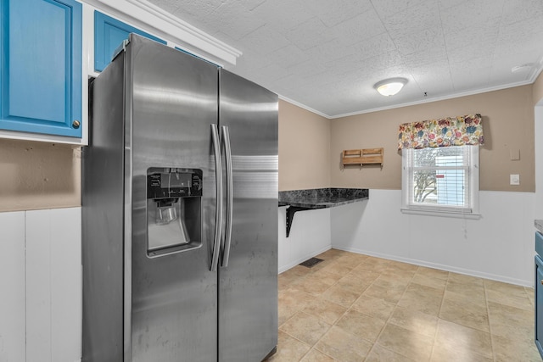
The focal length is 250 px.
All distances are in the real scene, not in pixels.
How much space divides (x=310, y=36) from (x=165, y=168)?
1576 mm

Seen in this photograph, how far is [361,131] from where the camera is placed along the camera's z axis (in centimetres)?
408

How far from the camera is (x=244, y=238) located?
1.48 m

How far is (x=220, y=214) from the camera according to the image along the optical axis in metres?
1.27

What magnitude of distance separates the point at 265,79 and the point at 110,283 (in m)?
2.41

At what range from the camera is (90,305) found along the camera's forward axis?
139cm

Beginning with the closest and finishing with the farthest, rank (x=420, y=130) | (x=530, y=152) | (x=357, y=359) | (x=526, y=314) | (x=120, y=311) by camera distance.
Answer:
(x=120, y=311) < (x=357, y=359) < (x=526, y=314) < (x=530, y=152) < (x=420, y=130)

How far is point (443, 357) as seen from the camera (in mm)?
1771

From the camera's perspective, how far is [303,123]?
382cm

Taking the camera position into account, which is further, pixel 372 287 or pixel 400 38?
pixel 372 287

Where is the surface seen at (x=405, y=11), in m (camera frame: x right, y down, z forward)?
(0.89, -1.13, 1.67)

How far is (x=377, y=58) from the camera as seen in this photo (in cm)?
233

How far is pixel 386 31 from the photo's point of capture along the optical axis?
190cm

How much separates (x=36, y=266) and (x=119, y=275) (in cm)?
78

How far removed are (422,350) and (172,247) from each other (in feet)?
6.35

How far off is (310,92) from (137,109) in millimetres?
2606

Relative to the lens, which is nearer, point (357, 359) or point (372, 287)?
point (357, 359)

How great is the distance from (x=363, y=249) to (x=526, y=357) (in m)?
2.34

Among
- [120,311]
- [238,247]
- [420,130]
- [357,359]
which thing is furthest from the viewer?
[420,130]

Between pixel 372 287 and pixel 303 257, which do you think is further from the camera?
pixel 303 257

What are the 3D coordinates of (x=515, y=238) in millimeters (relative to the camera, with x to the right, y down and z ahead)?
(2844, 673, 2936)

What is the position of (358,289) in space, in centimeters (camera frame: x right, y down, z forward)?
(97, 122, 282)

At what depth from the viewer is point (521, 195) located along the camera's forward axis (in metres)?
2.89
